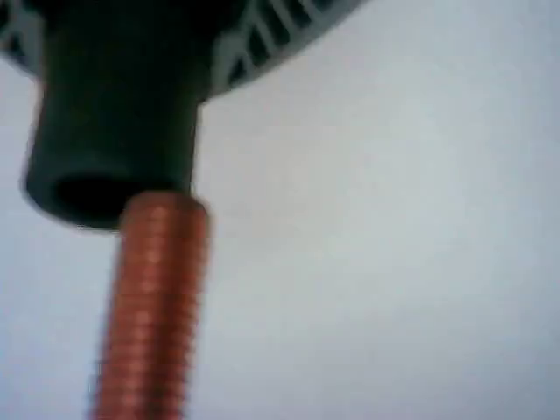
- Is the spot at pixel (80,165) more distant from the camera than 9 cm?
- No
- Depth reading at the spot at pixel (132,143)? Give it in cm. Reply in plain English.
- The estimated depth of the spot at pixel (132,143) from the camera is 6.2 cm.
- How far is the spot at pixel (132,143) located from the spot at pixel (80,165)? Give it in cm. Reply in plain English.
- The Euclidean distance from the spot at pixel (132,143) to the spot at pixel (80,165) measures 0.9 cm.
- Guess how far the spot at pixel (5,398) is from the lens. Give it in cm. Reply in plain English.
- Along the camera's viewing axis, the spot at pixel (5,398) is 15.4 cm out.
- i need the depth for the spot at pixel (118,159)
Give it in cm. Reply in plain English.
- Looking through the camera, the spot at pixel (118,159) is about 6.1 cm away.
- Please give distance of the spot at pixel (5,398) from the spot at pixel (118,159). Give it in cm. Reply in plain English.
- The actual distance between the spot at pixel (5,398) and the spot at pixel (118,159) is close to 15.1 cm.
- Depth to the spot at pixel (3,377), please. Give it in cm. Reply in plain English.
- Measured from the camera, the spot at pixel (3,377) is 15.8 cm away.
